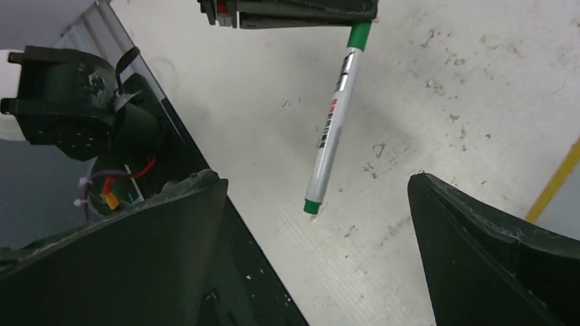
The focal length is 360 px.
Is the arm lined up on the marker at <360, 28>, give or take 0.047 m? Yes
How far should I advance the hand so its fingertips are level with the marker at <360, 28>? About 0.101 m
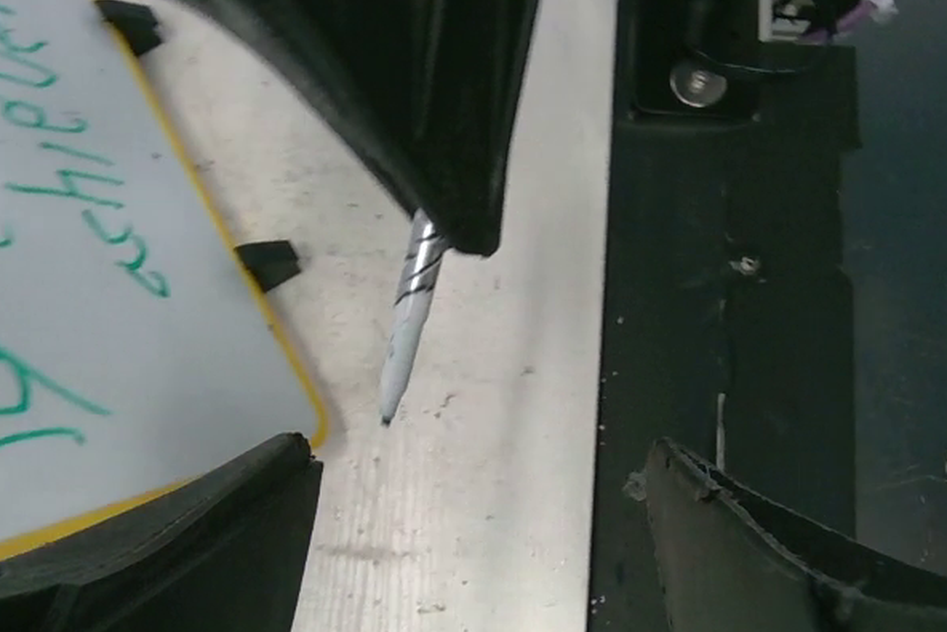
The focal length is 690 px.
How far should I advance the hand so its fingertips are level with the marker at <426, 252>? About 0.063 m
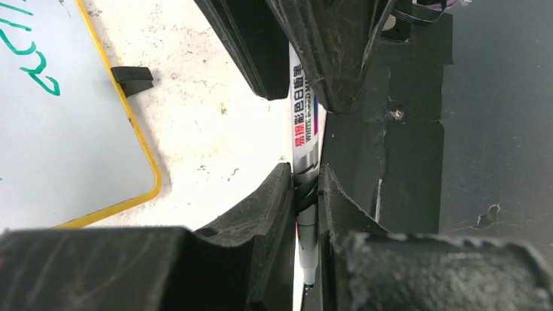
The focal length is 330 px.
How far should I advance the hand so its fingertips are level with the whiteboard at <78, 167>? About 0.030 m
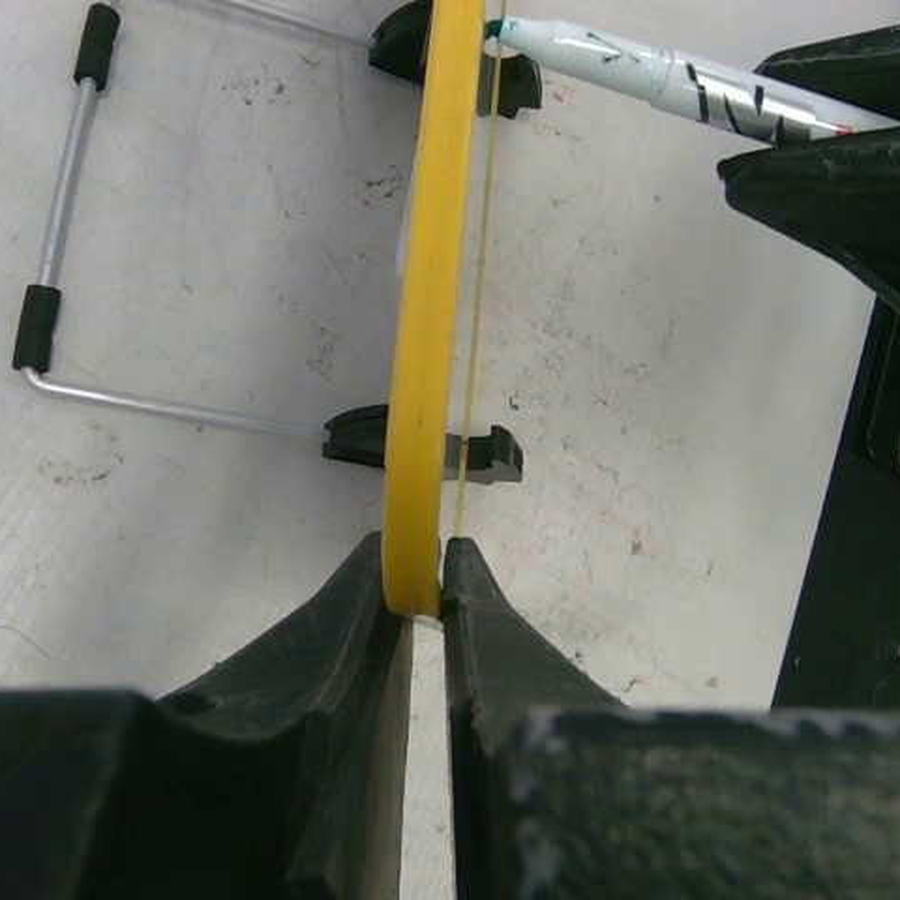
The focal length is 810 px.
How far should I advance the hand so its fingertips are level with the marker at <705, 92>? About 0.054 m
